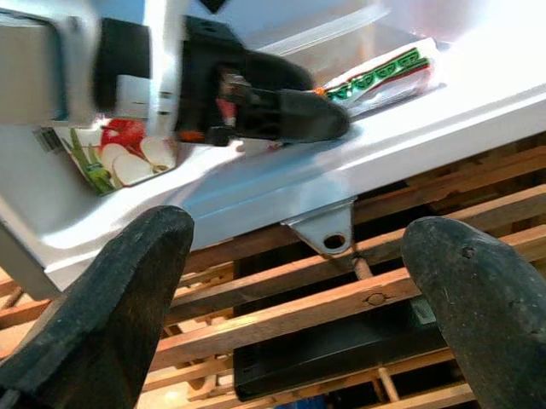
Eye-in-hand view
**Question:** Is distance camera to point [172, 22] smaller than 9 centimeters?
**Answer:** no

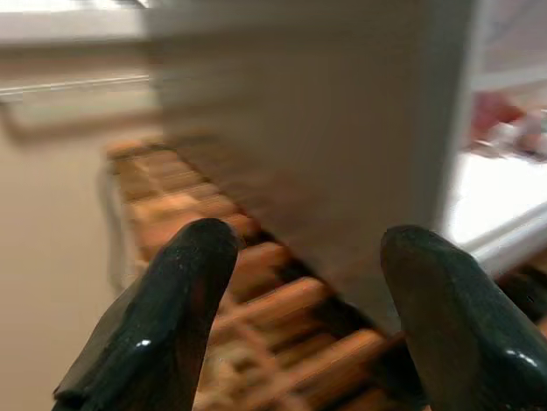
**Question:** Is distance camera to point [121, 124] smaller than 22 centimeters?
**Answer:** no

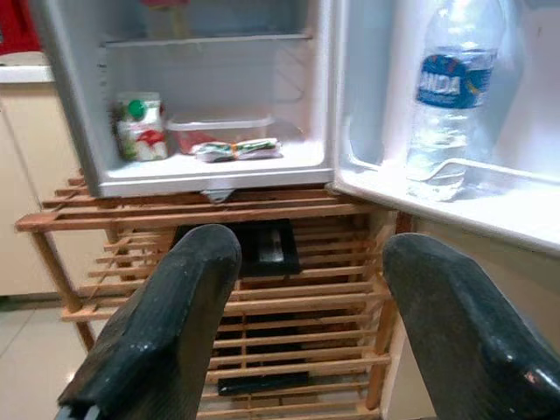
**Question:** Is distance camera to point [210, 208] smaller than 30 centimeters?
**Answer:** no

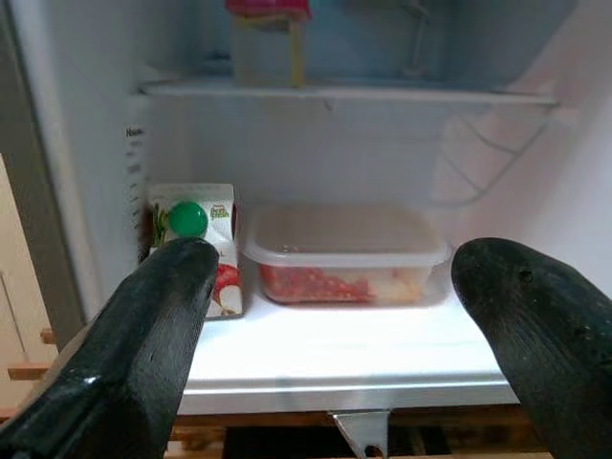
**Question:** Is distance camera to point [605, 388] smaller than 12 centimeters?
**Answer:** yes

